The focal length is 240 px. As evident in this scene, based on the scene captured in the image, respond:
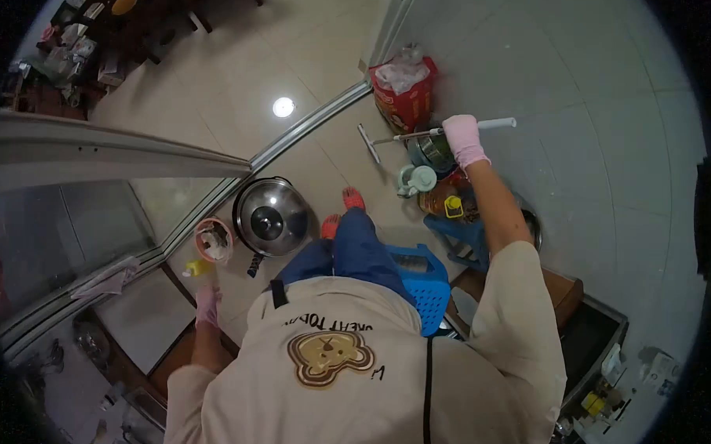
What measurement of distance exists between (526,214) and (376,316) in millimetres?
863

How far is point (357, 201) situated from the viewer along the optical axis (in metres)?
1.25

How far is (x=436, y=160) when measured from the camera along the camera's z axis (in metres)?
1.04

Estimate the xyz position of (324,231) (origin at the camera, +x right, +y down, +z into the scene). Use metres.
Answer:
(-0.162, 0.051, 1.280)

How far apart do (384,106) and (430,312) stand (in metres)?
0.92

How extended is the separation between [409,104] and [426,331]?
983 mm

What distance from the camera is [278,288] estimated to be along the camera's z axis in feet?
1.37

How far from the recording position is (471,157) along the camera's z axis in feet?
1.43

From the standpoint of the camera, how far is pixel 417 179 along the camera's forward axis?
1.02 metres

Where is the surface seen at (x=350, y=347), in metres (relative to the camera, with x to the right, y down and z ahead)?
(-0.005, 0.142, 0.247)

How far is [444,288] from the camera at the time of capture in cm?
96.7

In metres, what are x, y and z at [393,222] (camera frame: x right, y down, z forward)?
(0.219, 0.006, 1.389)

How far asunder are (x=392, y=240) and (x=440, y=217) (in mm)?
317

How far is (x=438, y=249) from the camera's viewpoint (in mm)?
1390

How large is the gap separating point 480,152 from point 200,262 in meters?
1.31

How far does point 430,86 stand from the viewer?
0.85 meters

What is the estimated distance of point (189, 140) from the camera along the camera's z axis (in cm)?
167.2
